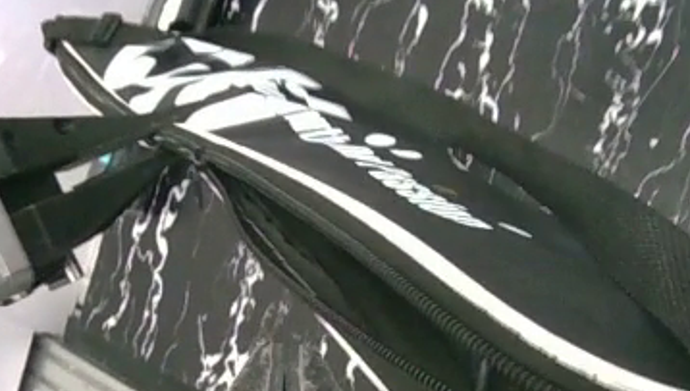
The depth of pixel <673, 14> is 57 cm.
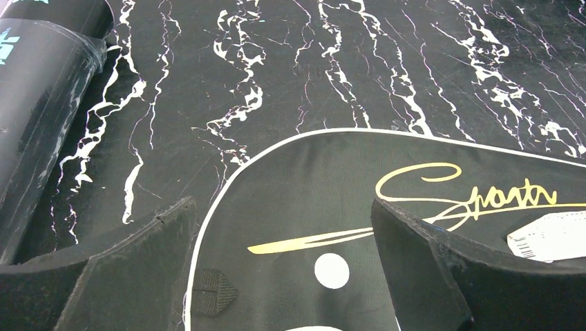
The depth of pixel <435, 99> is 29 cm.
